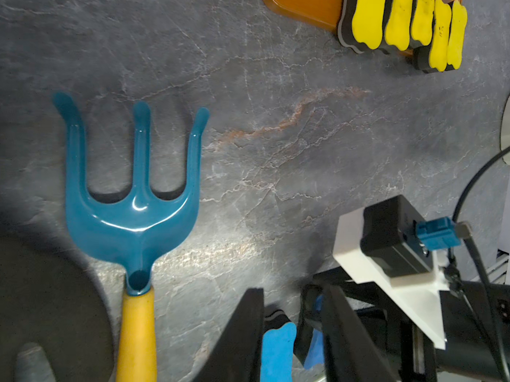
Input: Is the separation between the blue garden fork and the tool tip below 0.2m? Return a boolean.
Output: True
